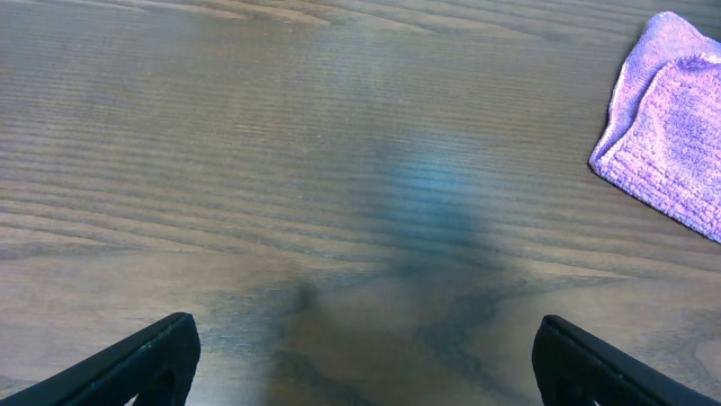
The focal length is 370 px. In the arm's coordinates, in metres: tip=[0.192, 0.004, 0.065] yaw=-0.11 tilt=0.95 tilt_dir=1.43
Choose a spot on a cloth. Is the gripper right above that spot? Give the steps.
Cloth: at (657, 152)
Spot straight below the gripper: (351, 362)
Offset right in the image ≈ 0.186 m
Offset up in the image ≈ 0.119 m
Image right, in the arm's axes = (cos(yaw), sin(yaw)) = (cos(-0.11), sin(-0.11)) = (0.994, -0.110)
Image up, in the arm's axes = (-sin(yaw), cos(yaw)) = (0.110, 0.994)
Move = offset right × image right + offset up × image up = 0.186 × (0.994, -0.110) + 0.119 × (0.110, 0.994) = (0.198, 0.098) m
Goal = tip + move = (0.192, 0.004) + (0.198, 0.098) = (0.390, 0.102) m
Length of the move = √(0.198² + 0.098²) = 0.221 m
Lined up (within 0.02 m)? 0.221 ≥ 0.02, so no
